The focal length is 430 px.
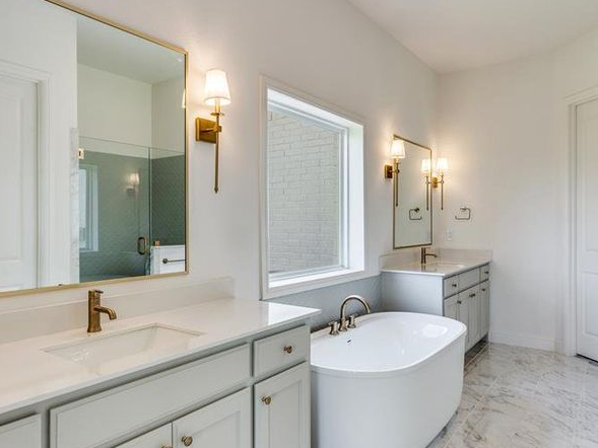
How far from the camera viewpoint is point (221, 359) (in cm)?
148

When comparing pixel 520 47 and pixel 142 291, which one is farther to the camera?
pixel 520 47

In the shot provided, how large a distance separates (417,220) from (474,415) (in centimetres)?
192

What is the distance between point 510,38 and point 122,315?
3924mm

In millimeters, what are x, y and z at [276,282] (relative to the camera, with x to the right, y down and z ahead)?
(-136, 362, 2702)

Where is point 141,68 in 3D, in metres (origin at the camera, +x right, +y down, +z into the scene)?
(-0.67, -0.67, 1.84)

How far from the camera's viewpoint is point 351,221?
3.42 metres

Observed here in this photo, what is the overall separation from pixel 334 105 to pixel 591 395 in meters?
2.83

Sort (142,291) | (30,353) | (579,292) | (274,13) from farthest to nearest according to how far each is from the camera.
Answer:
1. (579,292)
2. (274,13)
3. (142,291)
4. (30,353)

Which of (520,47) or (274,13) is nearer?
(274,13)

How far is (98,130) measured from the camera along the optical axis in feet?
5.60

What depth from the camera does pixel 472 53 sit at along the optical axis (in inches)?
164

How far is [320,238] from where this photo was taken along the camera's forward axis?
334 cm

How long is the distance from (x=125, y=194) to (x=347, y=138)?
2.05 metres

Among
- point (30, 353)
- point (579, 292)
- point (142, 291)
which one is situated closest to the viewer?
point (30, 353)

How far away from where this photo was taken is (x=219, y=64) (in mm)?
2166

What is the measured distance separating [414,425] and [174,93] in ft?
6.64

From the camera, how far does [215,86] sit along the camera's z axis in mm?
1975

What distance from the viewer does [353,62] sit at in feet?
10.7

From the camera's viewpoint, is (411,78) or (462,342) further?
(411,78)

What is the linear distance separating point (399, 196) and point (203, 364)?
2.85 metres

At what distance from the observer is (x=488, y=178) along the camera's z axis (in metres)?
4.50

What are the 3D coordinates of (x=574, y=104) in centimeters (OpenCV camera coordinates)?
(257, -111, 393)
